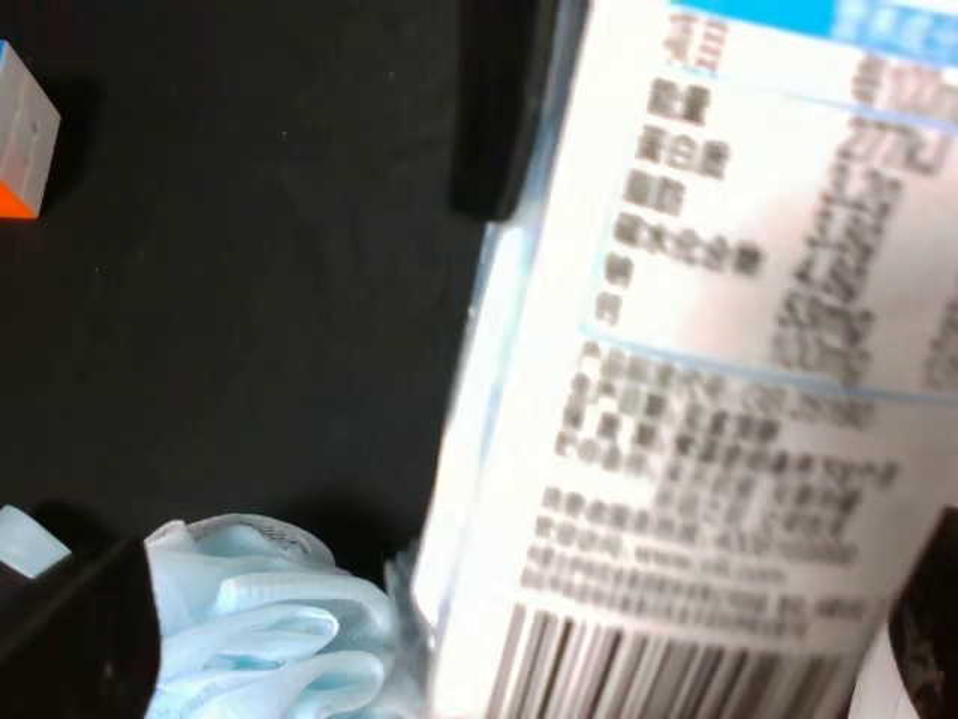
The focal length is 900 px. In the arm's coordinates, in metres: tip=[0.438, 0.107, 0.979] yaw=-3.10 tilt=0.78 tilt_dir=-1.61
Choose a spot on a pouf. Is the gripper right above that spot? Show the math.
Pouf: at (270, 628)
Going straight down, the gripper lands at: (512, 586)
Gap right in the picture ≈ -0.055 m
Gap up in the picture ≈ 0.008 m (measured parallel to the ground, though from here the point appears below the landing spot)
Picture right, in the arm's axes = (cos(yaw), sin(yaw)) = (cos(-3.10), sin(-3.10)) = (-0.999, -0.042)
Picture up, in the arm's axes = (-sin(yaw), cos(yaw)) = (0.042, -0.999)
Move = gap right · picture right + gap up · picture up = -0.055 · (-0.999, -0.042) + 0.008 · (0.042, -0.999) = (0.055, -0.006) m
New position = tip + move = (0.438, 0.107) + (0.055, -0.006) = (0.493, 0.101) m
Distance to move = √(0.055² + (-0.006)²) = 0.055 m
Lined up (within 0.02 m)? 0.055 ≥ 0.02, so no
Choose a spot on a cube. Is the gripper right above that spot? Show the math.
Cube: at (23, 152)
Going straight down, the gripper lands at: (512, 586)
Gap right in the picture ≈ -0.187 m
Gap up in the picture ≈ 0.216 m
Picture right, in the arm's axes = (cos(yaw), sin(yaw)) = (cos(-3.10), sin(-3.10)) = (-0.999, -0.042)
Picture up, in the arm's axes = (-sin(yaw), cos(yaw)) = (0.042, -0.999)
Move = gap right · picture right + gap up · picture up = -0.187 · (-0.999, -0.042) + 0.216 · (0.042, -0.999) = (0.196, -0.208) m
New position = tip + move = (0.438, 0.107) + (0.196, -0.208) = (0.634, -0.101) m
Distance to move = √(0.196² + (-0.208)²) = 0.286 m
Lined up (within 0.02 m)? 0.286 ≥ 0.02, so no
